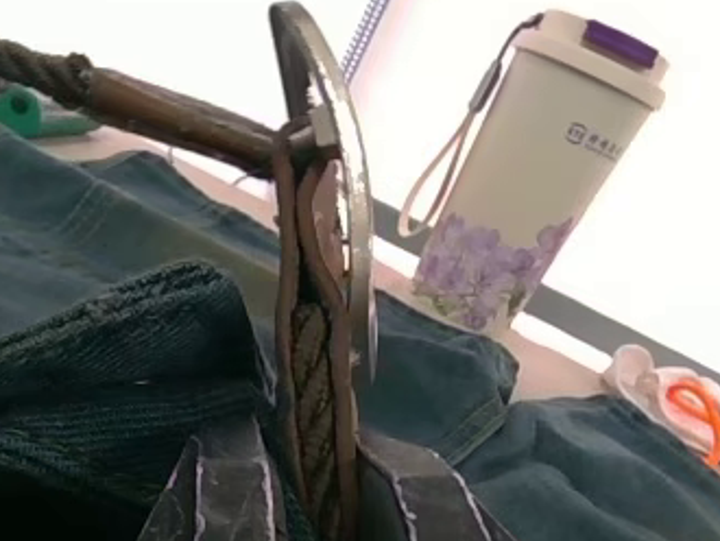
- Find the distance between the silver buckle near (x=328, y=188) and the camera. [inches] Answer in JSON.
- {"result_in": 3.8}
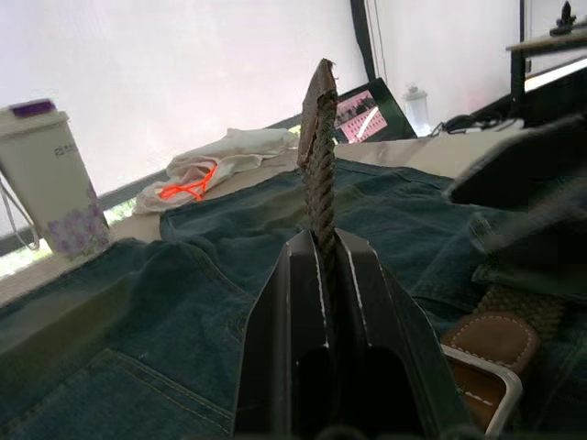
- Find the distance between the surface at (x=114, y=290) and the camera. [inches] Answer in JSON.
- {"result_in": 11.5}
